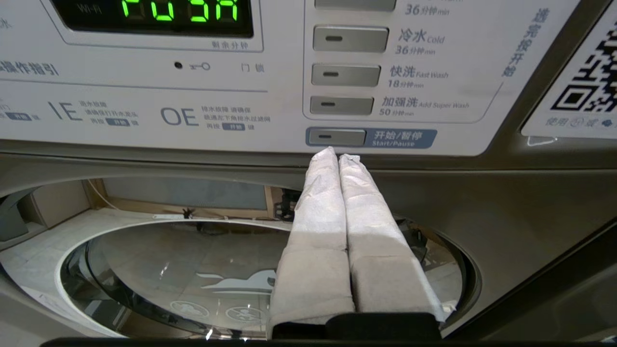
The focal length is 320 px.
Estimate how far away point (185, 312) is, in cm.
44.2
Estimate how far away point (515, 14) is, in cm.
12.2
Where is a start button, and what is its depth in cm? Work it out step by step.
Pixel: (336, 138)
Edges: (308, 137), (364, 138)
Apparent size = √((364 - 308)² + (138 - 137)²) = 56 px
True size ≈ 3.0 cm
Depth = focal length × true size / apparent size = 320 × 3.0 / 56 = 17.1 cm
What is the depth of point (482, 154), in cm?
17.5
